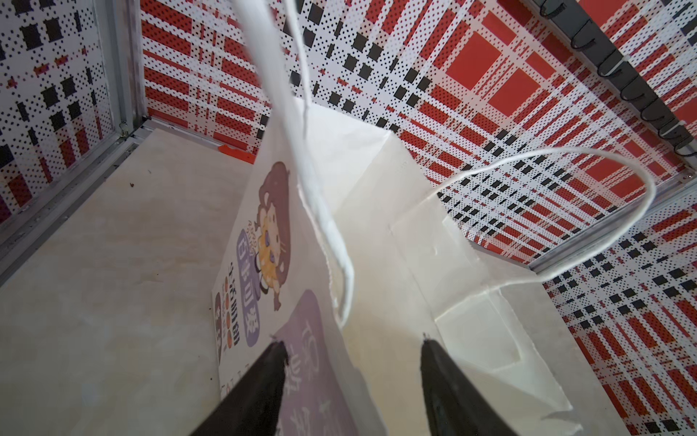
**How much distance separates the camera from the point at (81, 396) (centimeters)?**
22.2

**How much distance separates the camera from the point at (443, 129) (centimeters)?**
54.1

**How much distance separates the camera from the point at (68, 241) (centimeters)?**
28.5

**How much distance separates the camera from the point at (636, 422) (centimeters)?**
59.9

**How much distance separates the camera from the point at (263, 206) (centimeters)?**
16.4

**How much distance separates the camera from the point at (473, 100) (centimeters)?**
49.6

